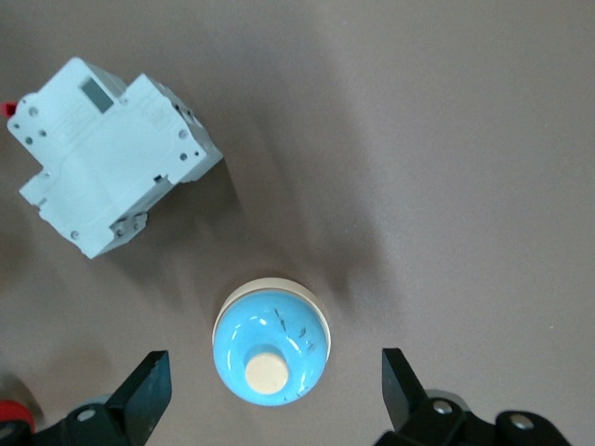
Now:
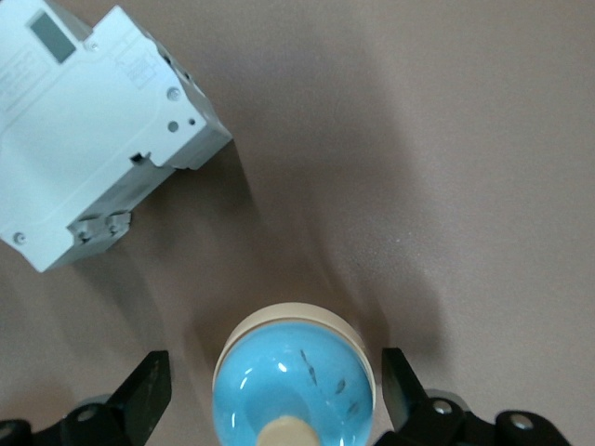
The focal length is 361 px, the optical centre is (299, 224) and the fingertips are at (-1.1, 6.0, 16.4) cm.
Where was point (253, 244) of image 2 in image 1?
[239, 234]
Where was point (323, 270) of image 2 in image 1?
[292, 252]
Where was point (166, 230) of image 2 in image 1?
[174, 225]
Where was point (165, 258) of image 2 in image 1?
[174, 246]
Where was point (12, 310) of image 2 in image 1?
[55, 286]
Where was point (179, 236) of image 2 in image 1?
[184, 229]
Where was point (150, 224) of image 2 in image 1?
[161, 221]
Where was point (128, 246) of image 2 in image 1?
[146, 238]
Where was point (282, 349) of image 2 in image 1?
[262, 310]
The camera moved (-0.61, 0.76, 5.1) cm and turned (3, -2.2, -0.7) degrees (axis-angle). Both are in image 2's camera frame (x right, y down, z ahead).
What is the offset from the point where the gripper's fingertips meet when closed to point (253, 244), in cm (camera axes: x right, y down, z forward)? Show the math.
Match in image 1: (239, 234)
Lens distortion: small
With the camera's turn undone = (239, 234) rotated by (-3, 2.2, 0.7) degrees = (253, 252)
Shift in y = 252 - 244 = 8 px, too small to triangulate
Estimated depth ~ 14.4 cm
Right of the camera = (x - centre x) * depth / focal length = (253 - 299) * 14.4 / 361 = -1.8 cm
Down from the camera = (y - centre y) * depth / focal length = (244 - 224) * 14.4 / 361 = 0.8 cm
From the fingertips = (right, down, depth) - fingertips = (-1.8, 0.8, 14.4) - (-1.1, 6.0, 16.4) = (-0.7, -5.2, -2.0) cm
Between the fingers? no
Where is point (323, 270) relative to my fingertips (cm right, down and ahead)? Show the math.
Match in image 1: (292, 252)
Lens distortion: small
With the camera's turn undone = (292, 252) rotated by (-3, 2.2, 0.7) degrees = (305, 271)
Shift in x = 305 - 323 = -18 px
Pixels from centre = 305 - 299 = 6 px
Depth = (focal length * move right - pixels from centre * move ahead) / shift = (361 * (-0.61) - 6 * 5.1) / (-18) = (-220.21 - 30.6) / (-18) = -250.81 / (-18) = 13.9 cm
Right of the camera = (x - centre x) * depth / focal length = (323 - 299) * 13.9 / 361 = 0.9 cm
Down from the camera = (y - centre y) * depth / focal length = (270 - 224) * 13.9 / 361 = 1.8 cm
From the fingertips = (right, down, depth) - fingertips = (0.9, 1.8, 13.9) - (-1.1, 6.0, 16.4) = (2.0, -4.2, -2.5) cm
Between the fingers? no
